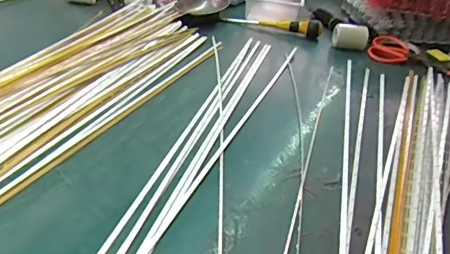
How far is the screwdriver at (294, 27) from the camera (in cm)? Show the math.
Opposite edges: (221, 20), (321, 22)
Physical size across the view ≈ 21.9 cm
Size in the image = √((321 - 221)² + (22 - 20)²) = 100 px
Focal length ≈ 430 px
Depth = focal length · physical size / size in the image = 430 · 21.9 / 100 = 94.2 cm
